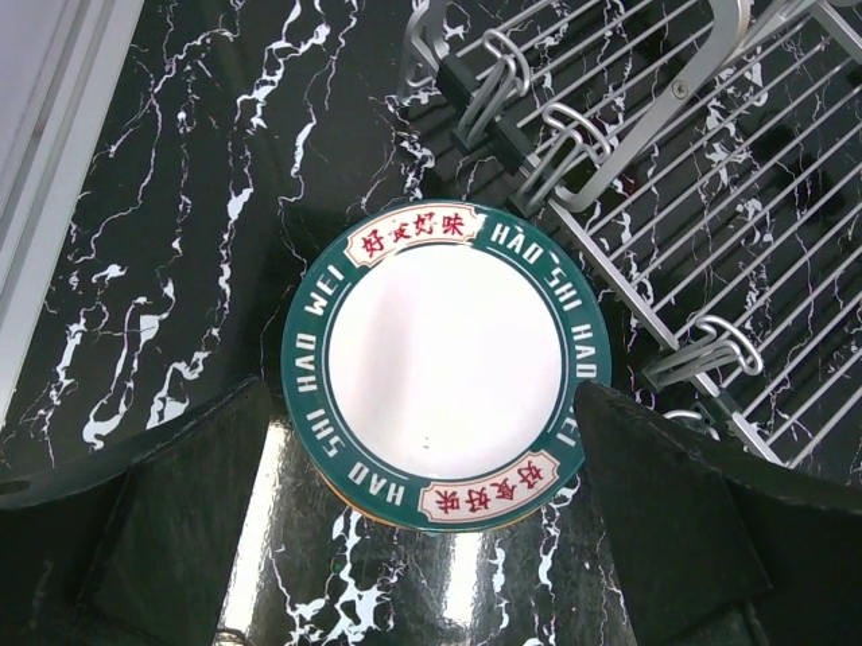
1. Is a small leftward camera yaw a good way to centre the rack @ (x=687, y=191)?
no
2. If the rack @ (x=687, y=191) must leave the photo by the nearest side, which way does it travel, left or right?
right
